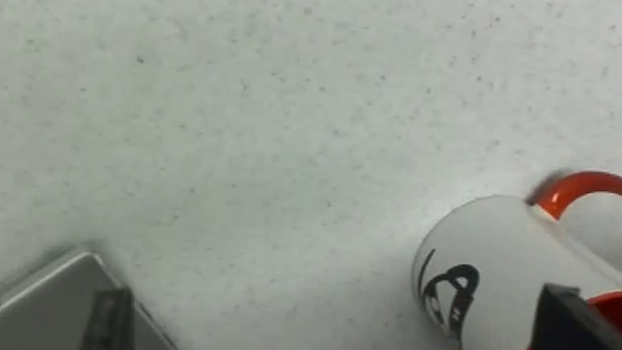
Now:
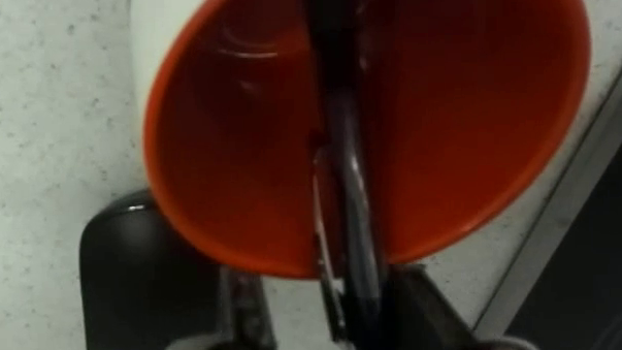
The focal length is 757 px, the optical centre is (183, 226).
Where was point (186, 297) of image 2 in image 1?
out of view
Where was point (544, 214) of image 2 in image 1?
out of view
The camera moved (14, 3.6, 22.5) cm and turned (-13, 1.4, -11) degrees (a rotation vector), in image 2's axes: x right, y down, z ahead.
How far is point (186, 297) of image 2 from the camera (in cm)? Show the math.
Match in image 1: out of view, so can't triangulate
Estimated depth ≈ 28.2 cm
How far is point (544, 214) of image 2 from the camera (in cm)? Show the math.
Match in image 1: out of view, so can't triangulate
Estimated depth ≈ 30.7 cm
